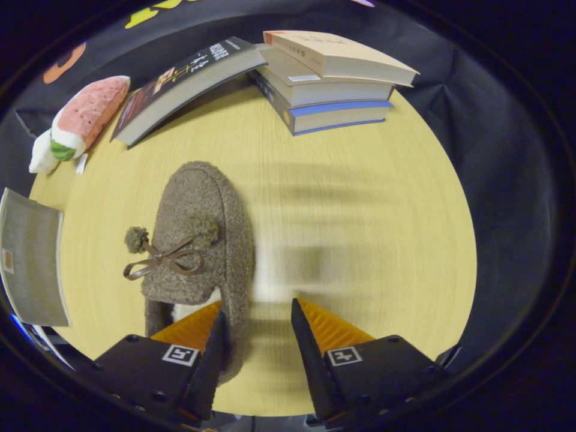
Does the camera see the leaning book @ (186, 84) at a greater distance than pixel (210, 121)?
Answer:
nope
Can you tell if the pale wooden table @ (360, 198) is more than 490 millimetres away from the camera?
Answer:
nope
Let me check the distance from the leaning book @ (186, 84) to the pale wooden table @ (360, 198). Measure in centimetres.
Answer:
27.6 centimetres
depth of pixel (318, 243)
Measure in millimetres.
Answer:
187 millimetres
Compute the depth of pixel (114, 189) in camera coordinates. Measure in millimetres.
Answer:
195 millimetres
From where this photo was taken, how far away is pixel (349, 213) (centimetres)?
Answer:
20.0 centimetres
